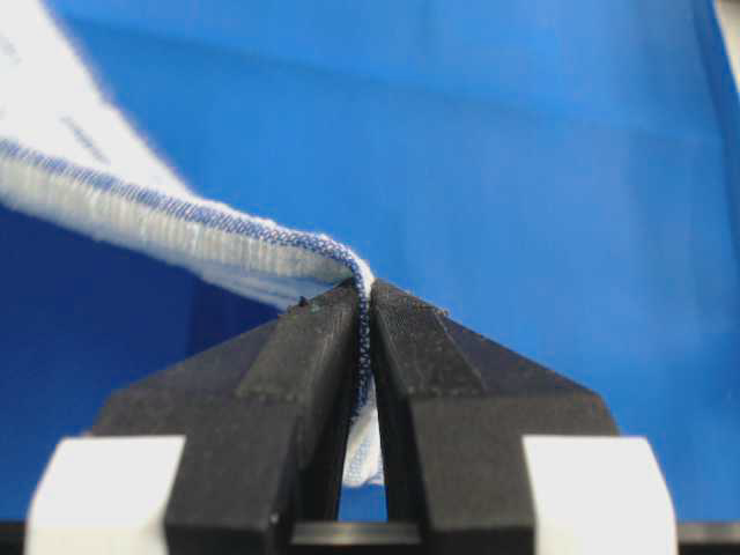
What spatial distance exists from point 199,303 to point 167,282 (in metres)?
0.01

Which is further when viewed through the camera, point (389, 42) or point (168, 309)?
point (389, 42)

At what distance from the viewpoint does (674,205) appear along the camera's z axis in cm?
37.8

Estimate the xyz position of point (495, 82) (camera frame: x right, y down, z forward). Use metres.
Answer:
(0.070, -0.097, 0.374)

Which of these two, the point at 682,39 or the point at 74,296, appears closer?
the point at 74,296

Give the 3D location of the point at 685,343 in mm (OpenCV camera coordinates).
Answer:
(155, 34, 347)

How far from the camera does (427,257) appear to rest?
32.5cm

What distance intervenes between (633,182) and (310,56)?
17.5 centimetres

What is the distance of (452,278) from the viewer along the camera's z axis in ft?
1.07

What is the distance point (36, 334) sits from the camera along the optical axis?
266 mm

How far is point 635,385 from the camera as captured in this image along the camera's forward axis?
0.33m

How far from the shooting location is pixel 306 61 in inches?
13.57

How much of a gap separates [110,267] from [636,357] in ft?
0.76

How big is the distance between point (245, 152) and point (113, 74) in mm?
65

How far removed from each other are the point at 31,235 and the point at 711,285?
31.3 cm

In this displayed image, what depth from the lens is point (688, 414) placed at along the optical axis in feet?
1.09

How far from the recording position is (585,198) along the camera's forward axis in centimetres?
36.3

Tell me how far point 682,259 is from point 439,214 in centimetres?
13.0

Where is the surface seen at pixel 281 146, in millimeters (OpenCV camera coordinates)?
(-33, -56, 324)

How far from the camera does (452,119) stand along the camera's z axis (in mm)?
358

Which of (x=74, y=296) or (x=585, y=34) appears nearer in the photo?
(x=74, y=296)
